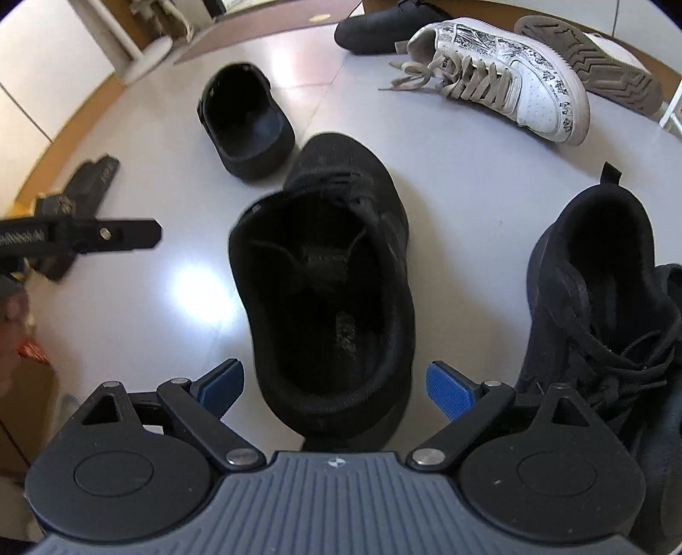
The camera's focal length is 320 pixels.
**Question:** For this image, determine the depth of the spot at x=140, y=519.
A: 0.9 inches B: 1.4 inches
**Answer:** B

**Question:** Checking: how far is the spot at x=348, y=34 from my camera right now?
A: 16.6 inches B: 36.5 inches
**Answer:** A

**Question:** How far is the spot at x=303, y=66 from me, looking through this camera?
A: 70.0 inches B: 136.5 inches C: 35.9 inches D: 18.4 inches
**Answer:** D

**Question:** How much distance separates the camera from the spot at x=209, y=162?
A: 6.5 inches B: 16.0 inches C: 25.1 inches D: 10.2 inches
**Answer:** B

